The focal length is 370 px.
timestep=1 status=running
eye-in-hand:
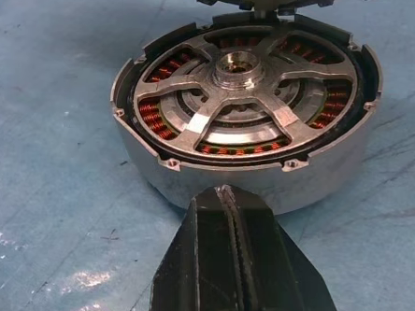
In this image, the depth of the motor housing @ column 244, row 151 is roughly eleven centimetres.
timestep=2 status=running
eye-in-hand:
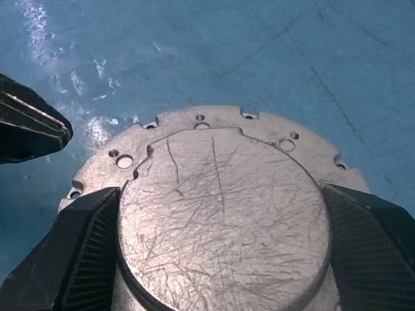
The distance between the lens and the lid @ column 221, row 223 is nine centimetres.
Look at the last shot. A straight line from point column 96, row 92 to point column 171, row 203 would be eleven centimetres long.
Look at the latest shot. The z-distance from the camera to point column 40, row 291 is six centimetres.
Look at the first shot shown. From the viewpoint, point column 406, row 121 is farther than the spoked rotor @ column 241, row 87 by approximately three centimetres.
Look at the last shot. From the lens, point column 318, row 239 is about nine centimetres away.
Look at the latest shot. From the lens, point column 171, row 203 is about ten centimetres away.
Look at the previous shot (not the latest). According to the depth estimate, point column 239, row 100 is twelve centimetres from the camera.
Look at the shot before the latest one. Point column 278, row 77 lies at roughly thirteen centimetres from the camera.
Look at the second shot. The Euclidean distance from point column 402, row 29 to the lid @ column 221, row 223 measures nineteen centimetres.
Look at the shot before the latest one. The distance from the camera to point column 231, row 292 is six centimetres.
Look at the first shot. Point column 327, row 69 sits thirteen centimetres from the camera.
